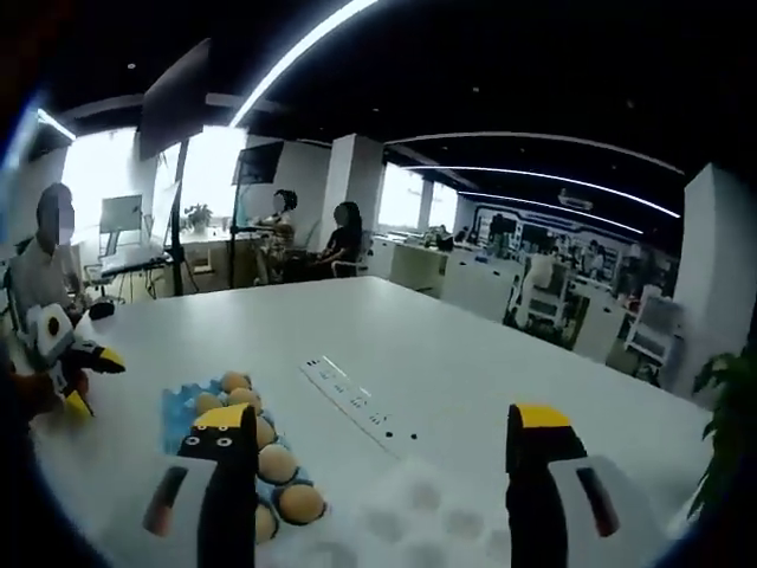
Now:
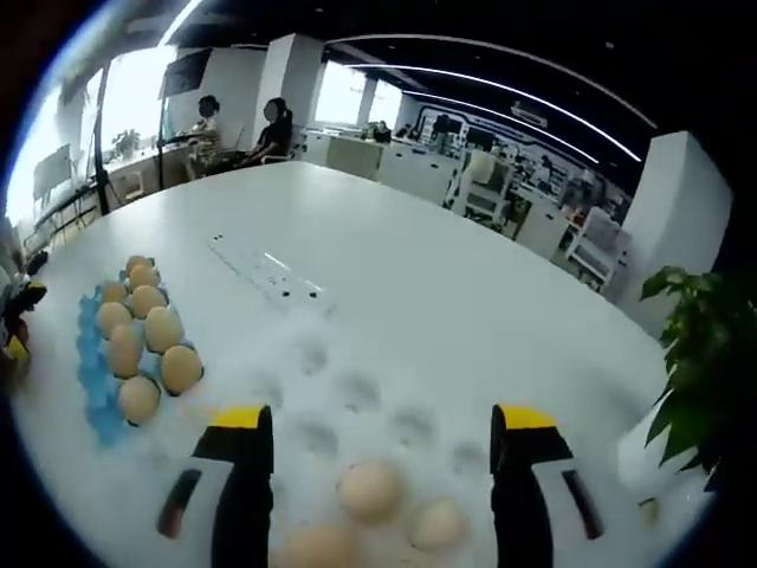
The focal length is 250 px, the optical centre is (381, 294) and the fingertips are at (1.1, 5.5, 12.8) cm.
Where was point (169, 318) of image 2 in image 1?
[285, 455]
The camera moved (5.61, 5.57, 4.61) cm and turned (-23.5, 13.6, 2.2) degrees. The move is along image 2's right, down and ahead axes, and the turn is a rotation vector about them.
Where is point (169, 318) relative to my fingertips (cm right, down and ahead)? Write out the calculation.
In image 1: (285, 455)
Lens distortion: too large to triangulate
Estimated depth ≈ 15.8 cm
Right of the camera ≈ -18.4 cm
Down from the camera ≈ 2.1 cm
Offset = (right, down, depth) − fingertips = (-18.4, 2.1, 15.8) − (1.1, 5.5, 12.8) = (-19.5, -3.4, 3.0) cm
Between the fingers? no
